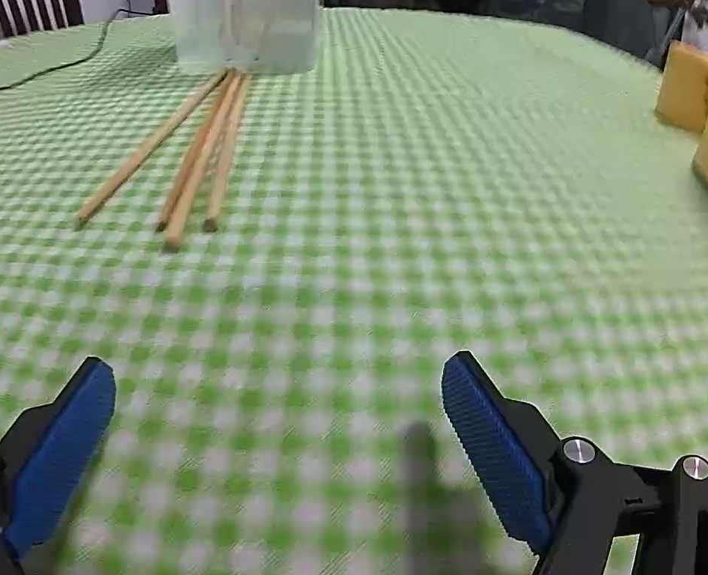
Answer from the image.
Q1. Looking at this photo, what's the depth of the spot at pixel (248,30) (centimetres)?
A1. 33.9 centimeters

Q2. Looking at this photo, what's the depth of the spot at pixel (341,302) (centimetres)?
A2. 16.8 centimeters

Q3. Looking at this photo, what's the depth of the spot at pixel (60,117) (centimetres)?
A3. 29.1 centimeters

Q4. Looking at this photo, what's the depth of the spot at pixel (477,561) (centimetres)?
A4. 10.1 centimeters

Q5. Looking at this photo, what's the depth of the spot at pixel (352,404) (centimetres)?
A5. 13.6 centimeters

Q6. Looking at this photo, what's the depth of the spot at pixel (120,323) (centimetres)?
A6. 15.0 centimeters

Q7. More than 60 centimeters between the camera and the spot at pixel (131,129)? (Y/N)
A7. N

